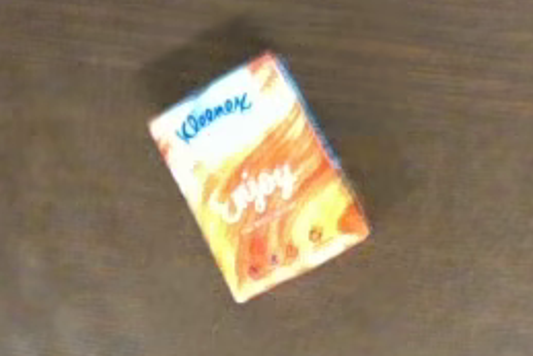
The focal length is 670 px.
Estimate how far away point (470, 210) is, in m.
0.248
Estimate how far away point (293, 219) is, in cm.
23.4
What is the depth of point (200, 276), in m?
0.272
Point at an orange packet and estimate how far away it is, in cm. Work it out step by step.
Pixel: (241, 143)
Edge pixels: (212, 83), (307, 270)
Apparent size = √((307 - 212)² + (270 - 83)²) = 210 px
True size ≈ 7.4 cm
Distance = focal length × true size / apparent size = 670 × 7.4 / 210 = 23.6 cm
